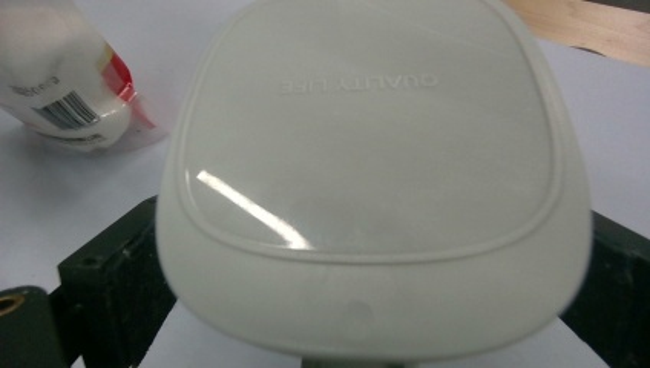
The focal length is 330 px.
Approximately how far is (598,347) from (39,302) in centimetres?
12.2

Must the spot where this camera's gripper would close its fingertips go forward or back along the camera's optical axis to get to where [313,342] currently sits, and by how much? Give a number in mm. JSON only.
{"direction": "back", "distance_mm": 56}

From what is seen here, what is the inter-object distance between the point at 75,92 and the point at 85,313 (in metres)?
0.151

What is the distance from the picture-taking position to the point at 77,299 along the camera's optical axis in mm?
66

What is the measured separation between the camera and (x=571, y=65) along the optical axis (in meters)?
0.213

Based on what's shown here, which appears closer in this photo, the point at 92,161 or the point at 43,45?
the point at 43,45

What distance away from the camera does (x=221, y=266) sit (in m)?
0.065

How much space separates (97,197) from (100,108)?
2.25 inches

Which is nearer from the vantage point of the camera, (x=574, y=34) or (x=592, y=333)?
(x=592, y=333)

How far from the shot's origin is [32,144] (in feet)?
0.774

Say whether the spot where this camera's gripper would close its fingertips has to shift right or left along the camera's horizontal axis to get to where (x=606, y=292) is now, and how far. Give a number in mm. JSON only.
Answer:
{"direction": "right", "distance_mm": 54}

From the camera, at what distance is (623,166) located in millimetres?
172

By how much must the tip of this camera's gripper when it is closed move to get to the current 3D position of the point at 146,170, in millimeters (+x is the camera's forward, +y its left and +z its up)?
(98, 122, 15)

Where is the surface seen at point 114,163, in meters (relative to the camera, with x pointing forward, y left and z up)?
(0.217, 0.138, 0.013)

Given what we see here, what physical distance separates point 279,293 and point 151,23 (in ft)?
1.055

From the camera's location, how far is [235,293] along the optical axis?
0.062 meters

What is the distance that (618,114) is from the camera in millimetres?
189

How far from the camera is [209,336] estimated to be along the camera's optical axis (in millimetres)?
155

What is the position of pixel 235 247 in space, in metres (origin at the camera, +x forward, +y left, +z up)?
(0.066, 0.018, -0.013)

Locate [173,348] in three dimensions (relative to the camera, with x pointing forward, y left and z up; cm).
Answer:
(15.4, 7.0, -7.7)

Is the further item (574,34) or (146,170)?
(574,34)

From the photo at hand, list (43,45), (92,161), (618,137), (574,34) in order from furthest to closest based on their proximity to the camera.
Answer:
(574,34) > (92,161) > (618,137) > (43,45)

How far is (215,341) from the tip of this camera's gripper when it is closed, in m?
0.098

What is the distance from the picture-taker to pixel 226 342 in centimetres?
15.3

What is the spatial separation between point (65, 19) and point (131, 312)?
0.159 meters

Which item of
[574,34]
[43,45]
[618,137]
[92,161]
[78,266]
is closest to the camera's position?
[78,266]

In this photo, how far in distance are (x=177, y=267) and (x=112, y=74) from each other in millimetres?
165
